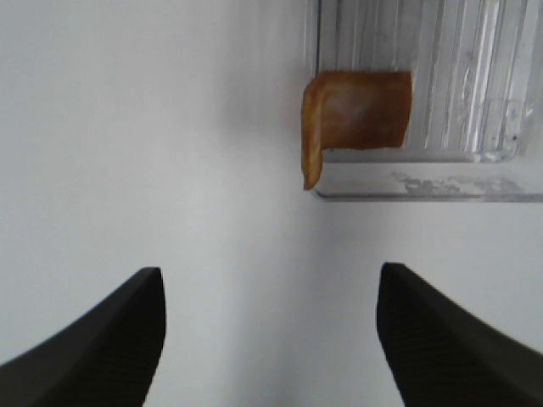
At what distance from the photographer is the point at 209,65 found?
0.238m

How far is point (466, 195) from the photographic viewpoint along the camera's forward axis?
21.2 centimetres

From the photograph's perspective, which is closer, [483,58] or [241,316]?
[483,58]

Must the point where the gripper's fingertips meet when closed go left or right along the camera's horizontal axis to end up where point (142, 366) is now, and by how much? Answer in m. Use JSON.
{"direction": "left", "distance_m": 0.030}

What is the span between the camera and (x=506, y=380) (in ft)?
0.212

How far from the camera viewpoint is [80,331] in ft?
0.273

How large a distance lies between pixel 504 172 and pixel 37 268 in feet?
0.982

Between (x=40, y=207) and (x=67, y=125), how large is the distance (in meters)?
0.056

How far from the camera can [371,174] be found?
25.6cm

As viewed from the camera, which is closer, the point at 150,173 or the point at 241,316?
the point at 150,173

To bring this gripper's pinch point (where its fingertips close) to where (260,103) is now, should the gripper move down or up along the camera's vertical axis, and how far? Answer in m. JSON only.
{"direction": "up", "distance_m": 0.079}

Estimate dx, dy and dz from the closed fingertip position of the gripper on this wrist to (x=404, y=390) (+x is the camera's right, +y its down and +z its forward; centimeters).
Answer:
(3.3, 1.9, -1.7)

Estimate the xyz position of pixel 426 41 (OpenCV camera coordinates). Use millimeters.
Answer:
(87, -80, 234)

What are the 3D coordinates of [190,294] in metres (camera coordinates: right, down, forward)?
(-0.053, 0.073, 0.279)

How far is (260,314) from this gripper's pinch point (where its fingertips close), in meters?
0.172

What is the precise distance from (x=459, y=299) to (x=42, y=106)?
287 mm

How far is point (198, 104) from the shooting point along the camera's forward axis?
0.801ft

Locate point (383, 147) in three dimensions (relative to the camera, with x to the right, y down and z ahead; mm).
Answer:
(67, -22, 246)

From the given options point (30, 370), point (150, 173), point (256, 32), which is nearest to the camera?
point (30, 370)

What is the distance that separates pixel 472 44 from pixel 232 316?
0.222m

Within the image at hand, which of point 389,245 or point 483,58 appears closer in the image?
point 483,58

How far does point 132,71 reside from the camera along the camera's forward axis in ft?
0.784

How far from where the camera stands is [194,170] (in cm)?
25.5

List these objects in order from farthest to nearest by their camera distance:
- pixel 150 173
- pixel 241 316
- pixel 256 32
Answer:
pixel 241 316, pixel 150 173, pixel 256 32

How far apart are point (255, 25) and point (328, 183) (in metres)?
0.101

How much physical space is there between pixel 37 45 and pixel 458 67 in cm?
23.6

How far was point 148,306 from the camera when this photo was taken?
104mm
